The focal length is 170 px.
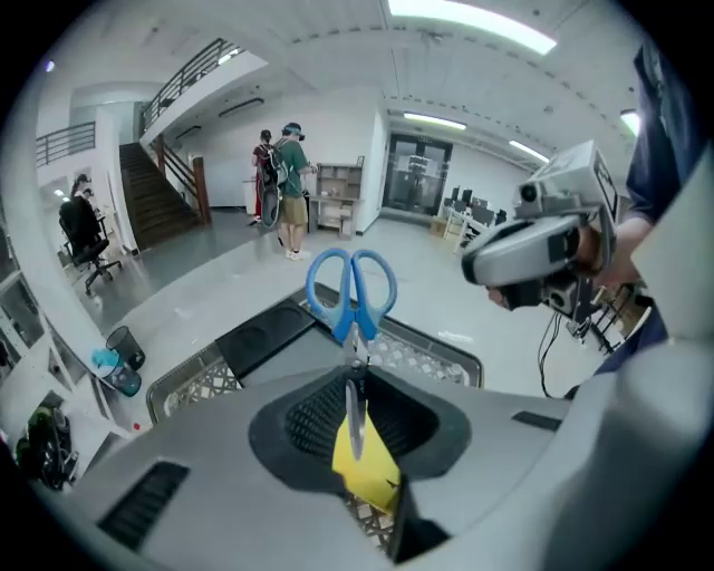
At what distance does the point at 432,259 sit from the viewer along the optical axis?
9.075 ft

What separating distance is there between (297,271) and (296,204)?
0.796 meters

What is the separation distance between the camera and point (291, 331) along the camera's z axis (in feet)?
1.092

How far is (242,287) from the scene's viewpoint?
1.594 metres

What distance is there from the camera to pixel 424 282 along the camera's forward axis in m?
2.098

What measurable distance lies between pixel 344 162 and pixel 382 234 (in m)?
1.632

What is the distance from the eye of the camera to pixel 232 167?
3017 millimetres

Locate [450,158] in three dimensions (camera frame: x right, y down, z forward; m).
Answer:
(2.708, -3.635, 3.833)

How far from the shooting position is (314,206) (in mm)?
3105

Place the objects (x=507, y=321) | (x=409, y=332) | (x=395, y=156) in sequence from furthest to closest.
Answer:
1. (x=395, y=156)
2. (x=507, y=321)
3. (x=409, y=332)

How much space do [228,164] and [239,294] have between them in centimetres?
390.0

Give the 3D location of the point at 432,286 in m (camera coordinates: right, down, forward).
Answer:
(0.972, 0.023, 2.052)

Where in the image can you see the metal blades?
(354, 416)

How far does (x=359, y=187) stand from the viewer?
108.97 inches

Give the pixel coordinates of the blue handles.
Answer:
[351,293]

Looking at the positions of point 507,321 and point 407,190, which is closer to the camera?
point 507,321

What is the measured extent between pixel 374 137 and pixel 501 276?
3.430 m

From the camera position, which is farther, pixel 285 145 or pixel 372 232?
pixel 372 232

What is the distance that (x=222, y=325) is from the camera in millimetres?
1168
